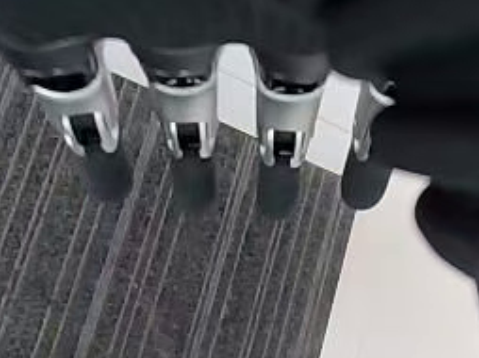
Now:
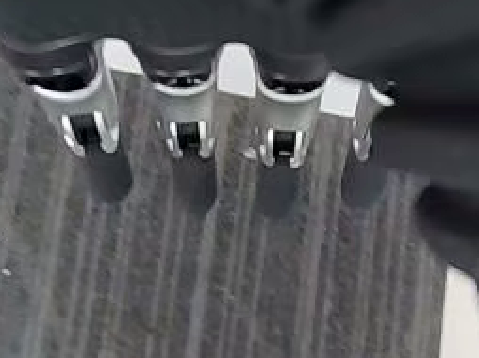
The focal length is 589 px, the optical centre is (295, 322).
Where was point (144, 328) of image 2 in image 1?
[44, 299]
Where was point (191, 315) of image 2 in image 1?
[94, 295]
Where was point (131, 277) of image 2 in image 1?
[40, 249]
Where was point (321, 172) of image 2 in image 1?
[238, 189]
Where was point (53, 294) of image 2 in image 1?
out of view
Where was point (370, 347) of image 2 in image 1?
[257, 354]
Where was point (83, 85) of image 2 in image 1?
on the gripper
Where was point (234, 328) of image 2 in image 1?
[134, 315]
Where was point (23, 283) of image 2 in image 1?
out of view
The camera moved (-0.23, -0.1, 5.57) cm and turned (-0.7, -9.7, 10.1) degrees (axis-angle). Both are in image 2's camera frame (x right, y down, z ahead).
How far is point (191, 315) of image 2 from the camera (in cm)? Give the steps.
Same point in image 1: (94, 295)
Lens distortion: small
Corrected for the turn = (94, 295) rotated by (0.7, 9.7, -10.1) degrees = (198, 315)
Parallax in x = 198 − 191 = 7 px, too small to triangulate
Estimated depth ≈ 59.3 cm
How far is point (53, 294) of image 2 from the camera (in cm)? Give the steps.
Same point in image 1: out of view, so can't triangulate
Estimated depth ≈ 57.2 cm
